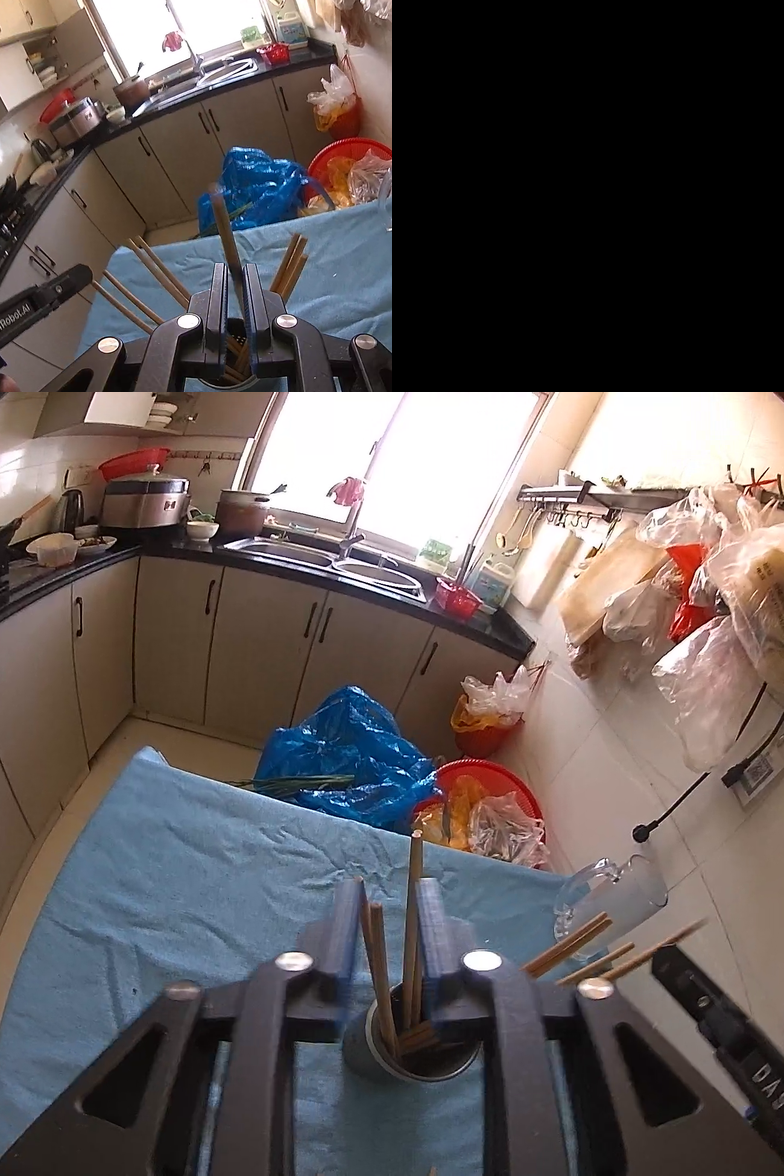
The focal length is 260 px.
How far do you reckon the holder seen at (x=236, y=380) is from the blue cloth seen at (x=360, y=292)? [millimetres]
approx. 215 mm
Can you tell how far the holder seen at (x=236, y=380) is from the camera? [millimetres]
approx. 196 mm
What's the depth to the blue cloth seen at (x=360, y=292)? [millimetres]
approx. 283 mm
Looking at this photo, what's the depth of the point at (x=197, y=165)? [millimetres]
approx. 1458 mm
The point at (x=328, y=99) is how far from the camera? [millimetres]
approx. 876 mm
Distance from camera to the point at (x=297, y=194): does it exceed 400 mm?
yes
